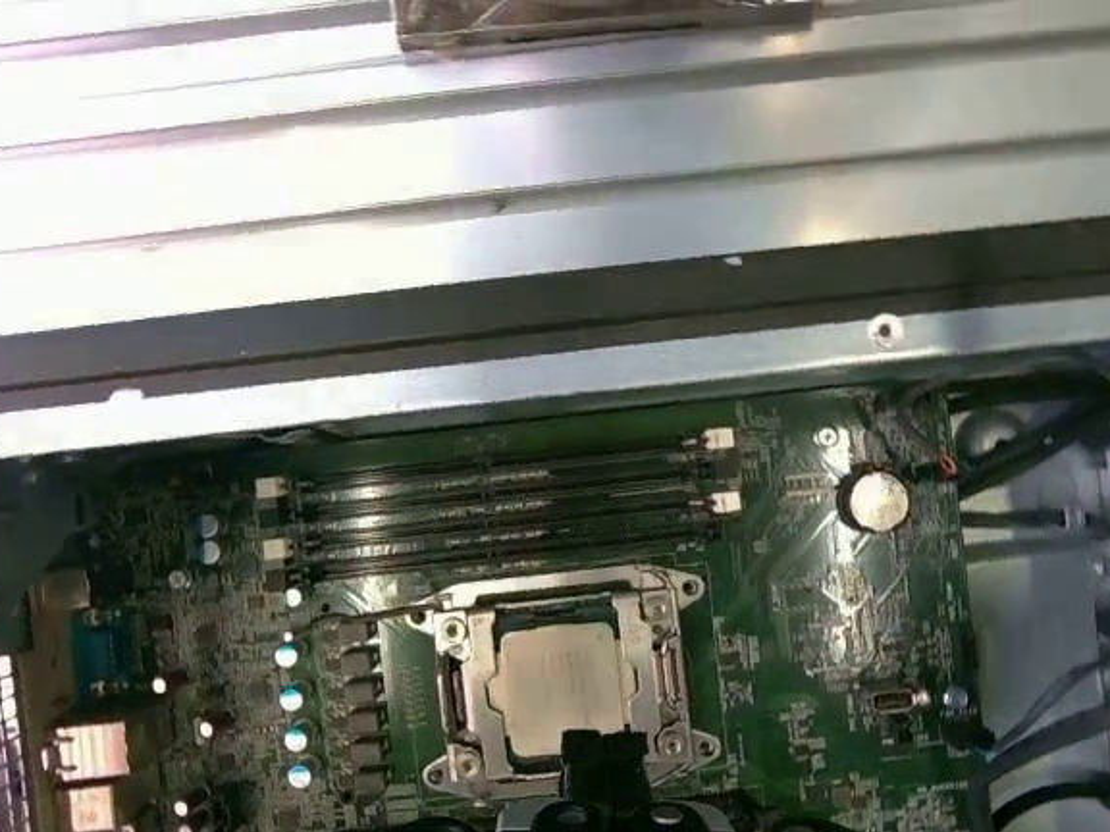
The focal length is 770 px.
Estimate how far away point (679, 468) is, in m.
0.260
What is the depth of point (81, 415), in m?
0.116
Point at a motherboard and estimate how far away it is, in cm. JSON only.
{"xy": [345, 636], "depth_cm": 25.8}
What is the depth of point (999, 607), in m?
0.276
